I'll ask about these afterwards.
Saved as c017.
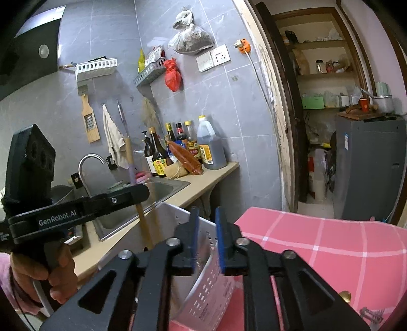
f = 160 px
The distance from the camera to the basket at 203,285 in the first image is 112 mm.
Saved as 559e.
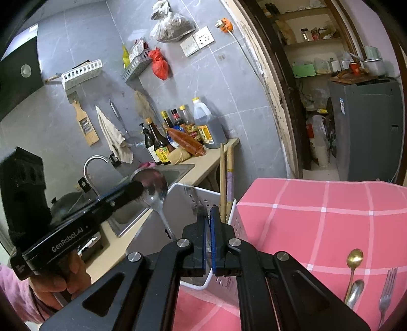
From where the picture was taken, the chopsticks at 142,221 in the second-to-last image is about 151 mm away.
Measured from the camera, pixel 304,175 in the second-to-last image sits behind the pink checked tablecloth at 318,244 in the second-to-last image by 1053 mm.
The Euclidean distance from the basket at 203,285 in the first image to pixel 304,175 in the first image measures 1474 mm.
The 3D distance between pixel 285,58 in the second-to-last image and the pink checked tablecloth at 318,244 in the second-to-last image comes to 1418 mm.
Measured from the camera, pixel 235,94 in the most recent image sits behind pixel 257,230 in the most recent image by 327 mm.
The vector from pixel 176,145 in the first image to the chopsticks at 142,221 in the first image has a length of 532 mm.
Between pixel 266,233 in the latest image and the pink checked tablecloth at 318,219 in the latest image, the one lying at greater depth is pixel 266,233 in the latest image.
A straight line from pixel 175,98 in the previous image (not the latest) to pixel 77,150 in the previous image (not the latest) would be 627 mm long.
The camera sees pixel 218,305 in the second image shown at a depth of 175 mm.
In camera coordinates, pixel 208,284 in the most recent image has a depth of 105 mm.
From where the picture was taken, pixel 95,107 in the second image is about 683 mm away.
